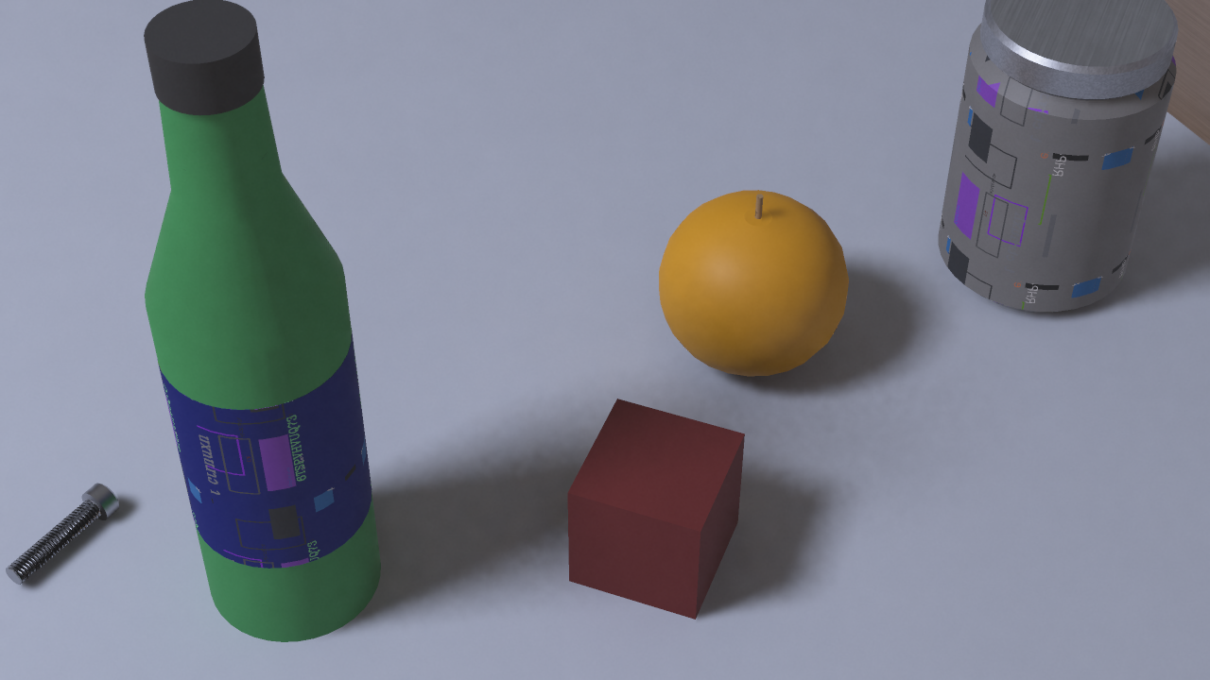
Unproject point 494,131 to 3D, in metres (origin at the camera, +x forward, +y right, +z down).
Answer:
(0.854, -0.049, -0.093)

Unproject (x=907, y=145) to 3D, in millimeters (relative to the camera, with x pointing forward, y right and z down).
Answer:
(848, 135, -86)

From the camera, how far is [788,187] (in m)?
0.827

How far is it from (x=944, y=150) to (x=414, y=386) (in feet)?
0.880

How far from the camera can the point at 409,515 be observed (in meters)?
0.693

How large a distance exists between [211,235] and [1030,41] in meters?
0.319

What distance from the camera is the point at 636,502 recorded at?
2.085 feet

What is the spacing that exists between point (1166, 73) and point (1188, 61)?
1.405 ft

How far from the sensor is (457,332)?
761mm

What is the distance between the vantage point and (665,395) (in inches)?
29.00

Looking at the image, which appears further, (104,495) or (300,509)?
(104,495)

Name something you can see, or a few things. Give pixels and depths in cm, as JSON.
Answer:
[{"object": "cube", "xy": [654, 507], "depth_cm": 63.4}, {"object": "bottle", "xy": [254, 346], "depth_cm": 55.5}]

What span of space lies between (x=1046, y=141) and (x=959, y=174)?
0.053m

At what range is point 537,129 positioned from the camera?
0.855 m

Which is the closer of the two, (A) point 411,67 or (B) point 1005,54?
(B) point 1005,54

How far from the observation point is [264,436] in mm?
581

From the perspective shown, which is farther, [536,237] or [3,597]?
[536,237]

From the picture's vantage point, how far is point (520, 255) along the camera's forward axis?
0.795m
